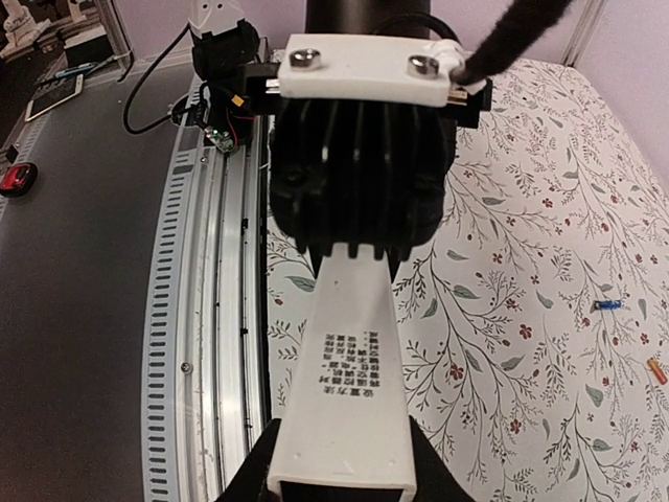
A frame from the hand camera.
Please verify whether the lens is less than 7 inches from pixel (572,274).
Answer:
No.
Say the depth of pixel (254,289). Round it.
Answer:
Approximately 15 inches.
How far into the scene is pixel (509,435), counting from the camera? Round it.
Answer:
Approximately 12 inches.
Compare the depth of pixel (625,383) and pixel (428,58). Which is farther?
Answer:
Pixel (625,383).
